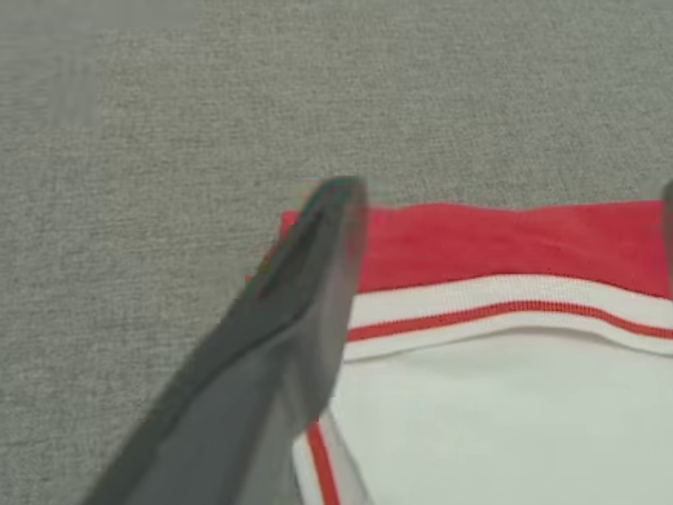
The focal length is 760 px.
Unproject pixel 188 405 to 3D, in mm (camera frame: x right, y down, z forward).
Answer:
(-13, 14, 75)

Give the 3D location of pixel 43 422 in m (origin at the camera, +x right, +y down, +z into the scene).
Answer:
(-0.068, 0.040, 0.201)

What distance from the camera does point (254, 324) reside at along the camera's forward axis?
8.3 centimetres

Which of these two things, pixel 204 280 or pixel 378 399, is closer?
pixel 378 399

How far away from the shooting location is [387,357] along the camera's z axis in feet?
0.659

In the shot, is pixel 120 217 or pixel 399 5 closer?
pixel 120 217

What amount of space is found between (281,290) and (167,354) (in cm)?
13.1

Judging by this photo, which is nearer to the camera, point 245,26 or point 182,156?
point 182,156

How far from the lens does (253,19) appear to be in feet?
0.993

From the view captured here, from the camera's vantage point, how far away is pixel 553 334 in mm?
204

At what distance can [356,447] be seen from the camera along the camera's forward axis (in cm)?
18.6

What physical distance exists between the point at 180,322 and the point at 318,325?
0.449 feet

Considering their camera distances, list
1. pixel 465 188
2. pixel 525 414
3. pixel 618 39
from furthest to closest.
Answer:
pixel 618 39 → pixel 465 188 → pixel 525 414

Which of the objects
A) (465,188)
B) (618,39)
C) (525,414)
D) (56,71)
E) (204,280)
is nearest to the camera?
(525,414)

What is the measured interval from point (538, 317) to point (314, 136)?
0.104 meters

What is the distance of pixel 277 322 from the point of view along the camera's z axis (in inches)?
3.24

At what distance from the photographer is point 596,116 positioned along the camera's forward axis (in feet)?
0.888

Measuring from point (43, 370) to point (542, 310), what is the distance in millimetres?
128

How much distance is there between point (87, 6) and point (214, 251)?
0.137 metres

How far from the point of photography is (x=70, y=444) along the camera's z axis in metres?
0.198

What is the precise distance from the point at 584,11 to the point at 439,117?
109 millimetres

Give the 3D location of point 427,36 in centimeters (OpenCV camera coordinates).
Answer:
(3.7, -8.9, 30.0)

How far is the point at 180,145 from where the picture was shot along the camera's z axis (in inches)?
10.13
